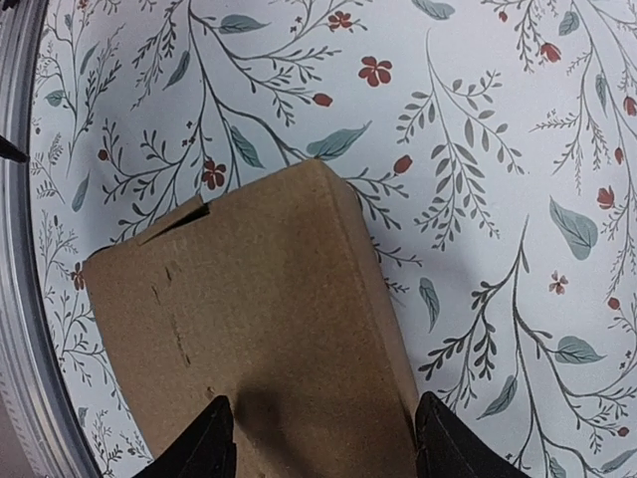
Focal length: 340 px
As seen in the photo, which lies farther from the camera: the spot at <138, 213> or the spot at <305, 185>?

The spot at <138, 213>.

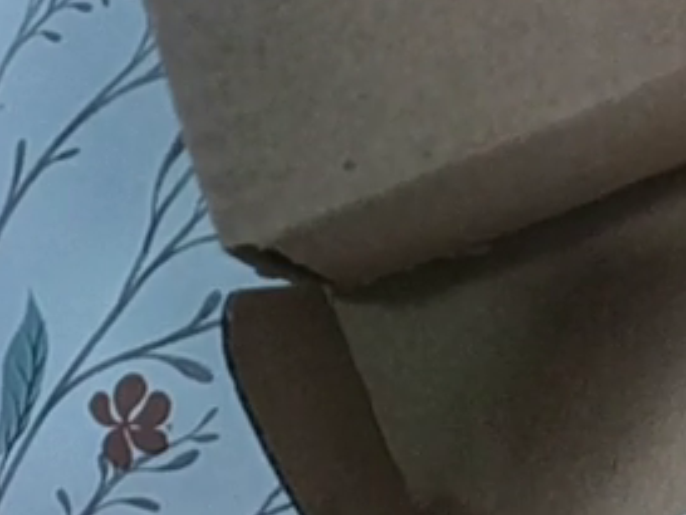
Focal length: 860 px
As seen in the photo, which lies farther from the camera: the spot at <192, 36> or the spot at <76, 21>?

The spot at <76, 21>.

